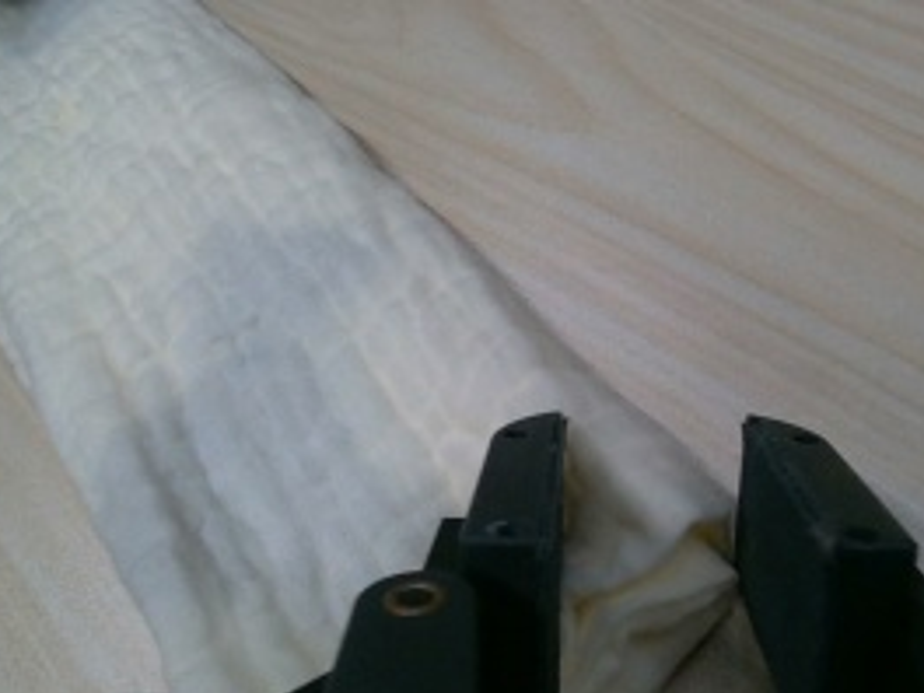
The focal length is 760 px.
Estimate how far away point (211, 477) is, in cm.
10.1
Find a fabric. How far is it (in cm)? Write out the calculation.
Location: (274, 351)
Endpoints: (92, 516), (400, 190)
Apparent size = √((400 − 92)² + (516 − 190)²) = 448 px
Actual size ≈ 7.0 cm
Distance from the camera = focal length × actual size ÷ apparent size = 760 × 7.0 ÷ 448 = 11.9 cm
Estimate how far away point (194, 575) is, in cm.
9.4
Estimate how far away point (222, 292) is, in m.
0.119
